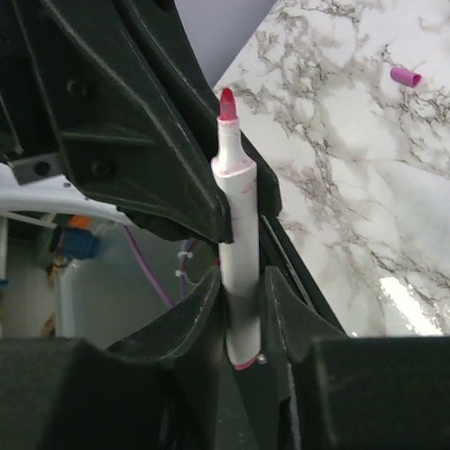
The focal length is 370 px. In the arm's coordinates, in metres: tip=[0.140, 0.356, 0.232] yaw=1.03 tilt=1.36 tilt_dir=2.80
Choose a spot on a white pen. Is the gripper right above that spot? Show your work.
White pen: at (233, 168)
Where the gripper would land: (433, 328)
Error right in the image ≈ 0.038 m (measured parallel to the ground, though from here the point appears left of the landing spot)
Error up in the image ≈ 0.015 m
Image right, in the arm's axes = (cos(yaw), sin(yaw)) = (cos(1.03), sin(1.03)) = (0.515, 0.857)
Image up, in the arm's axes = (-sin(yaw), cos(yaw)) = (-0.857, 0.515)
Move = error right × image right + error up × image up = 0.038 × (0.515, 0.857) + 0.015 × (-0.857, 0.515) = (0.007, 0.040) m
New position = tip + move = (0.140, 0.356) + (0.007, 0.040) = (0.147, 0.396) m
Length of the move = √(0.007² + 0.040²) = 0.041 m
Lined up (within 0.02 m)? 0.041 ≥ 0.02, so no
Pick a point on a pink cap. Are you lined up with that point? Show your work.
Pink cap: at (404, 77)
Where the gripper would land: (433, 328)
Error right in the image ≈ 0.024 m (measured parallel to the ground, though from here the point appears left of the landing spot)
Error up in the image ≈ 0.240 m
Image right, in the arm's axes = (cos(yaw), sin(yaw)) = (cos(1.03), sin(1.03)) = (0.515, 0.857)
Image up, in the arm's axes = (-sin(yaw), cos(yaw)) = (-0.857, 0.515)
Move = error right × image right + error up × image up = 0.024 × (0.515, 0.857) + 0.240 × (-0.857, 0.515) = (-0.193, 0.144) m
New position = tip + move = (0.140, 0.356) + (-0.193, 0.144) = (-0.053, 0.500) m
Length of the move = √((-0.193)² + 0.144²) = 0.241 m
Lined up (within 0.02 m)? 0.241 ≥ 0.02, so no
